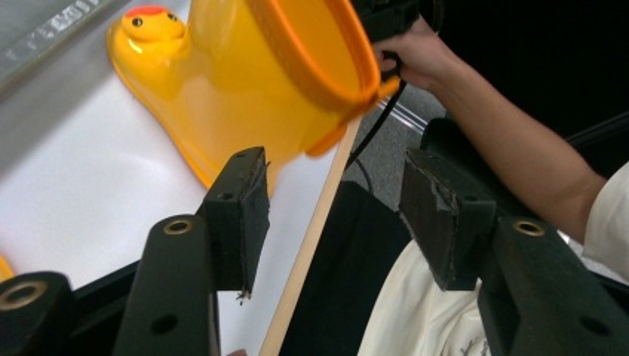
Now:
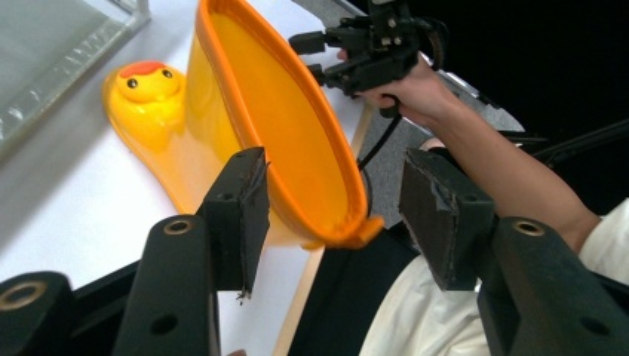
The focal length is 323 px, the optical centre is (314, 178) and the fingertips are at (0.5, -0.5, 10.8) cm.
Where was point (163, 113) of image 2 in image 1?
[168, 54]
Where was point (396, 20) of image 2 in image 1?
out of view
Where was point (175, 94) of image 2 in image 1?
[180, 37]
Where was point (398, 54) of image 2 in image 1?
[399, 4]
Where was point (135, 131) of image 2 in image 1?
[139, 71]
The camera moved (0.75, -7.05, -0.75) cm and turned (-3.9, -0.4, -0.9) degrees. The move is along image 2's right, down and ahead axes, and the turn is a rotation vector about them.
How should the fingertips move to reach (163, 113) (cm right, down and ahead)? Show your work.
Match in image 1: (168, 54)
Lens distortion: small
Without the rotation = (168, 54) rotated by (3.9, 0.4, 0.9) degrees = (169, 26)
Parallax in y = 26 - 113 = -87 px
Pixels from centre = 26 - 178 = -152 px
Depth = (focal length × move down - pixels from centre × move ahead) / parallax = (323 × (-7.05) - (-152) × (-0.75)) / (-87) = (-2277.15 - 114) / (-87) = -2391.15 / (-87) = 27.5 cm
Right of the camera = (x - centre x) × depth / focal length = (163 - 314) × 27.5 / 323 = -12.9 cm
Down from the camera = (y - centre y) × depth / focal length = (113 - 178) × 27.5 / 323 = -5.5 cm
From the fingertips = (right, down, depth) - fingertips = (-12.9, -5.5, 27.5) - (0.5, -0.5, 10.8) = (-13.4, -5.0, 16.7) cm
If I closed now, would that point be between the fingertips? no
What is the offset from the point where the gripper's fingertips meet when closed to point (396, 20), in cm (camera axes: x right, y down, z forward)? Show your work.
Match in image 1: out of view, so can't triangulate
Estimated depth ≈ 30.4 cm
Right of the camera ≈ 7.8 cm
Down from the camera ≈ -15.0 cm
From the fingertips = (right, down, depth) - fingertips = (7.8, -15.0, 30.4) - (0.5, -0.5, 10.8) = (7.3, -14.5, 19.6) cm
If I closed now, would that point be between the fingertips? no
